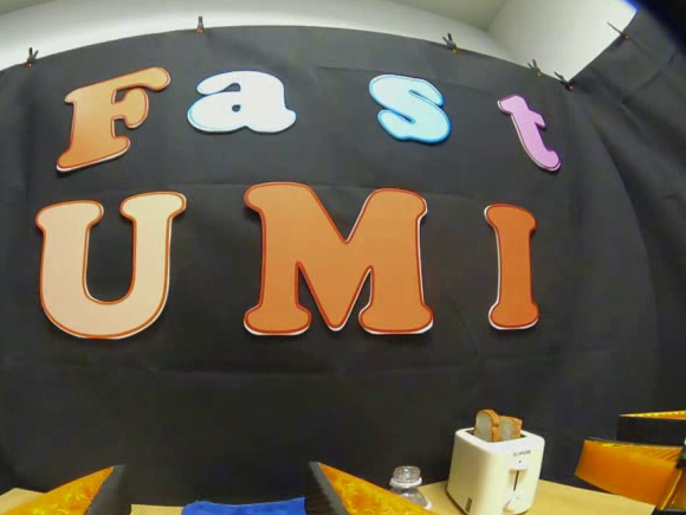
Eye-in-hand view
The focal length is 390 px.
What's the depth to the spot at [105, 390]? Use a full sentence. Along the camera's viewing axis, the spot at [105, 390] is 51.8 cm out.
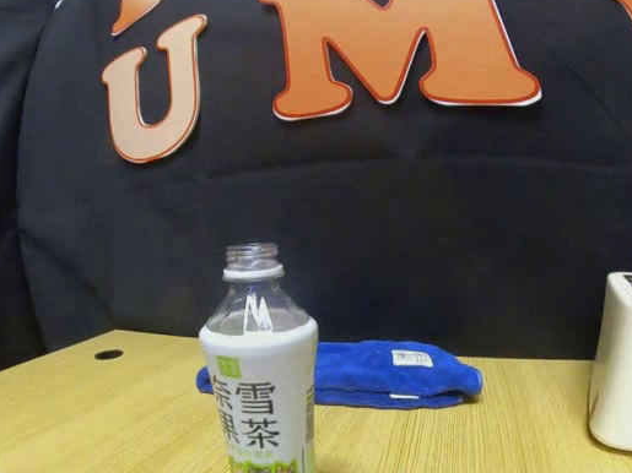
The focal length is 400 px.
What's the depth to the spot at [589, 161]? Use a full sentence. Along the camera's viewing axis, the spot at [589, 161] is 39.8 cm out.
